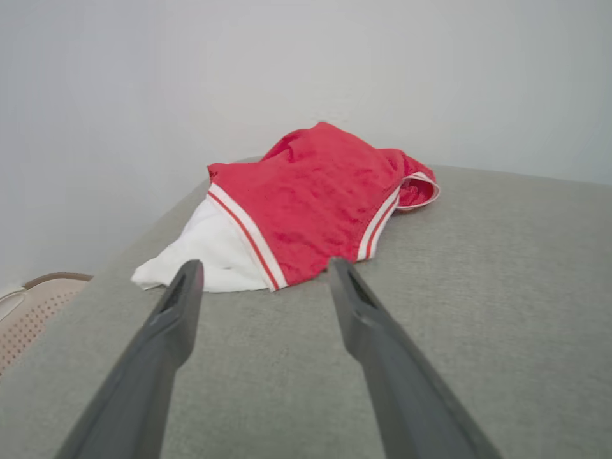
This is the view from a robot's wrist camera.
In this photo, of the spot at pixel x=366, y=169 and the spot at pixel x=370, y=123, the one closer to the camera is the spot at pixel x=366, y=169.
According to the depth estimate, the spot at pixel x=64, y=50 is 0.565 metres from the camera.
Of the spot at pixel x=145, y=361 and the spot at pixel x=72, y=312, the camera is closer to the spot at pixel x=145, y=361.
